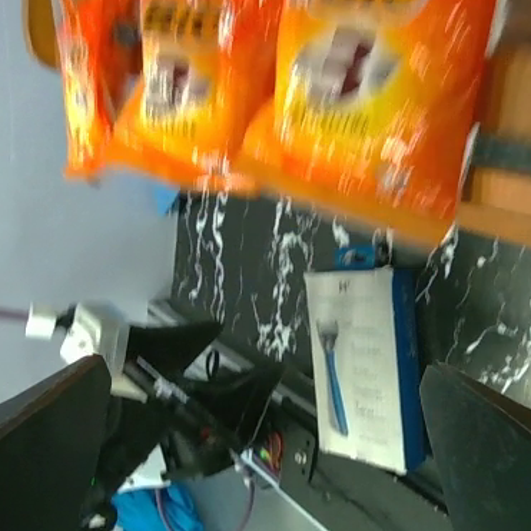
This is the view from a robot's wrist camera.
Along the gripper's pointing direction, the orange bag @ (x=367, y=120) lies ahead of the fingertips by 0.05 m.
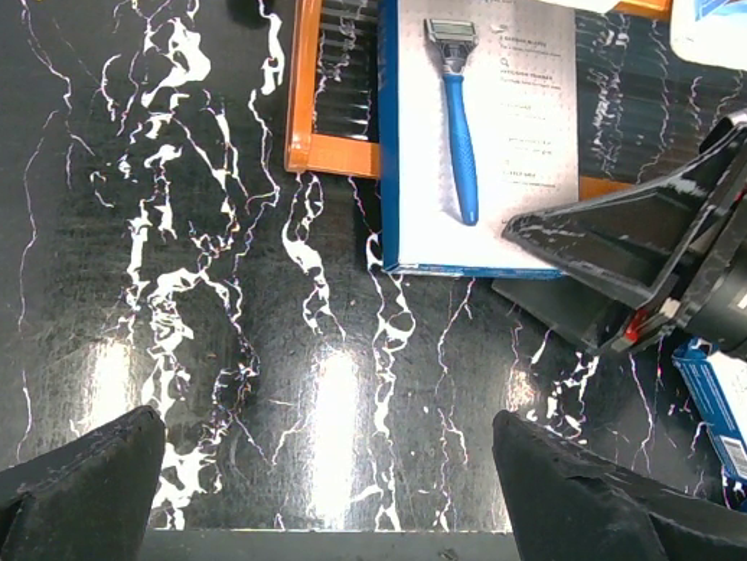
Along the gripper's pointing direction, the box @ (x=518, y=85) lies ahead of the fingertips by 0.24 m.
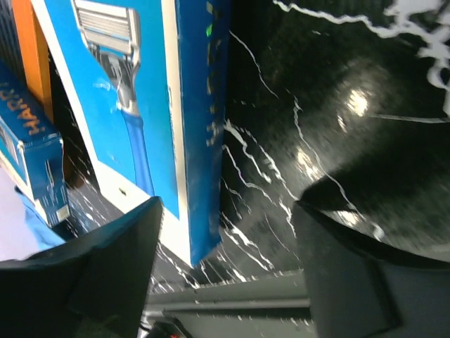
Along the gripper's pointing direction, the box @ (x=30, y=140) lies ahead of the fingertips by 0.08 m.
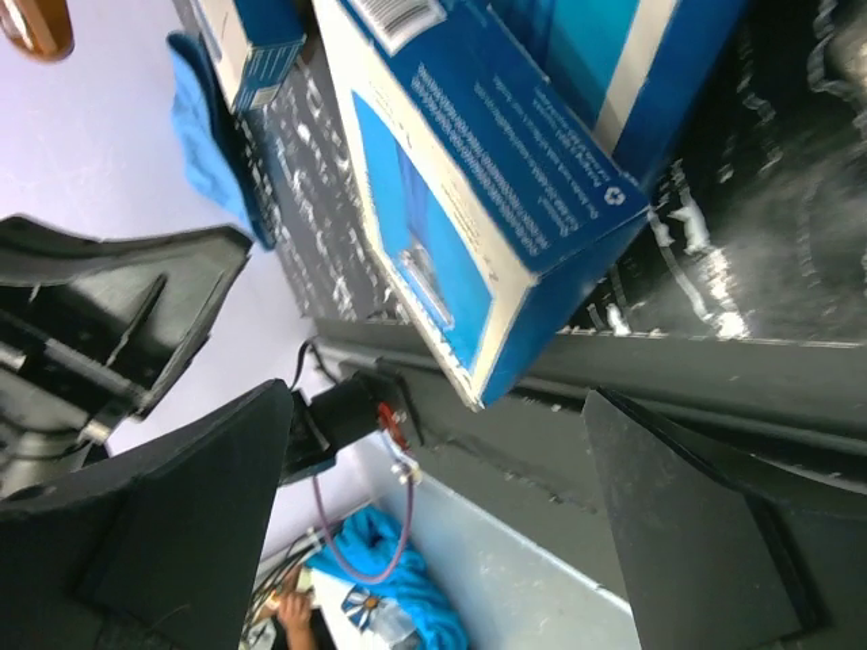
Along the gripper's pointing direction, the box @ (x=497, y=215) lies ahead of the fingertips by 0.02 m.
